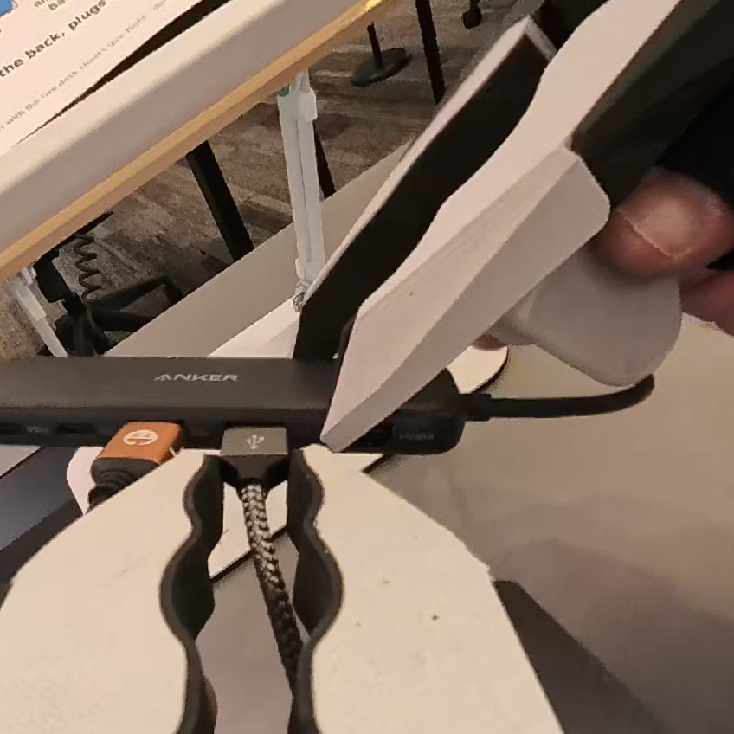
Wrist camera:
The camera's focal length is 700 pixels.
Prompt: From the camera, how far is pixel column 195, row 580, in cm? Leave out the unit.
Response: 9.3

Prompt: Pick the nearer of pixel column 266, row 731 and pixel column 719, row 305.
Response: pixel column 719, row 305

Prompt: Please report the distance between the lens and pixel column 518, row 451. Measure in cm. Leave out the unit.
Response: 31.2

Prompt: In the actual world, pixel column 518, row 451 is how far from pixel column 195, row 580, in cm? Leave out the unit.
Response: 23.6

